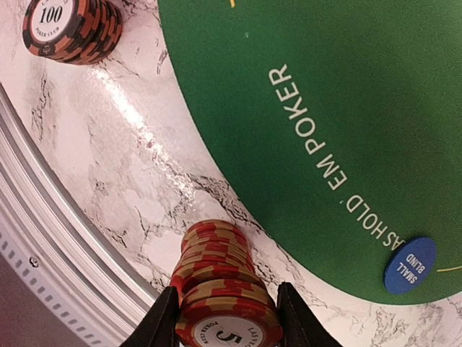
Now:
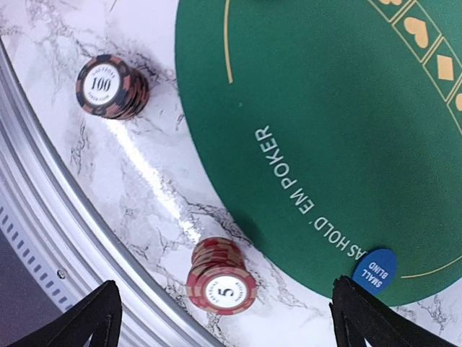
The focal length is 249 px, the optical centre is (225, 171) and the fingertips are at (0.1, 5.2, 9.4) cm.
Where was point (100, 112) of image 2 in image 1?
[49, 50]
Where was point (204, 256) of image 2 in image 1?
[196, 248]
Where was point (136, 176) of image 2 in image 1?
[107, 139]
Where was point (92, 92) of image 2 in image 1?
[40, 26]
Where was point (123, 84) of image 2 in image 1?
[78, 10]
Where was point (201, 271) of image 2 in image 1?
[190, 272]
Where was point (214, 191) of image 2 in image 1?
[210, 157]
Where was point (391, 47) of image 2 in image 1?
out of view
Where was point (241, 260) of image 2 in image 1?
[247, 254]
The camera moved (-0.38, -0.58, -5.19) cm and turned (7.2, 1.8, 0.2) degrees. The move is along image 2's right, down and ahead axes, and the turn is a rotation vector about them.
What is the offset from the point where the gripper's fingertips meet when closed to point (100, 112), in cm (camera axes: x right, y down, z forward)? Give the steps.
Same point in image 1: (49, 50)
Lens distortion: too large to triangulate
Depth ≈ 13.6 cm
Right of the camera ≈ -7.6 cm
Down from the camera ≈ -3.6 cm
Offset = (right, down, depth) - fingertips = (-7.6, -3.6, 13.6) - (0.1, 5.2, 9.4) = (-7.7, -8.8, 4.2) cm
If I closed now, would that point be between the fingertips? no
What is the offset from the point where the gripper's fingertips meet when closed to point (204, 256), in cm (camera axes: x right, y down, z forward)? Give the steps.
Same point in image 1: (196, 248)
Lens distortion: small
With the camera's turn undone = (196, 248) rotated by (-7.2, -1.8, -0.2) degrees = (187, 284)
Parallax in y = 284 - 256 = 28 px
Pixels from centre = 284 - 171 = 113 px
Depth = (focal length * move down - pixels from centre * move ahead) / parallax = (249 * (-0.58) - 113 * (-5.19)) / 28 = (-144.42 - (-586.47)) / 28 = 442.05 / 28 = 15.8 cm
Right of the camera ≈ -1.4 cm
Down from the camera ≈ 5.6 cm
Offset = (right, down, depth) - fingertips = (-1.4, 5.6, 15.8) - (0.1, 5.2, 9.4) = (-1.5, 0.4, 6.4) cm
If I closed now, would that point be between the fingertips? no
